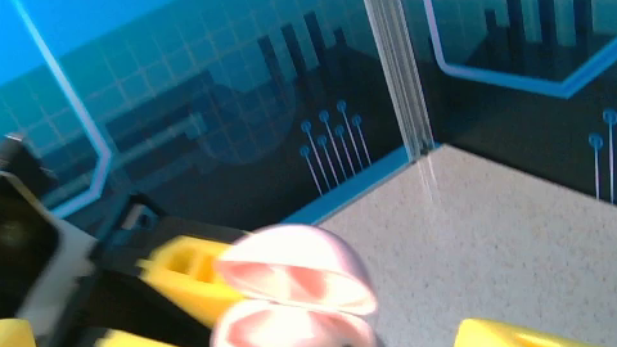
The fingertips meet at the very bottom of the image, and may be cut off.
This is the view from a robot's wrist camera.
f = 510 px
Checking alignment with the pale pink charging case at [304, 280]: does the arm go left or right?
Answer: right
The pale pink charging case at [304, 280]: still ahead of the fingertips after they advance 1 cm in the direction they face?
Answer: yes
